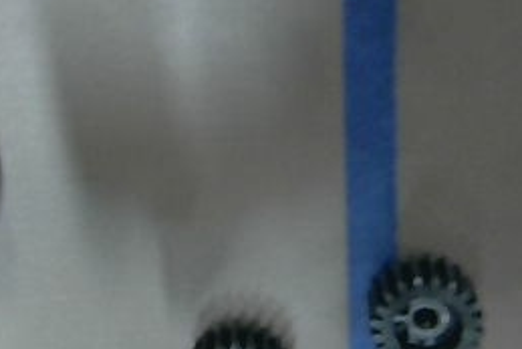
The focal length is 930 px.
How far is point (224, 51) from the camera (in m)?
0.179
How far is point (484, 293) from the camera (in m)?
0.188
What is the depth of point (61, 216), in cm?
19.2
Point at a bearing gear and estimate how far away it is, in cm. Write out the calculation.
Position in the image: (424, 303)
Edges: (371, 332), (476, 297)
Size in pixels = √((476 - 371)² + (332 - 297)²) = 111 px
Physical size ≈ 2.1 cm
Distance = focal length × physical size / size in pixels = 930 × 2.1 / 111 = 17.6 cm
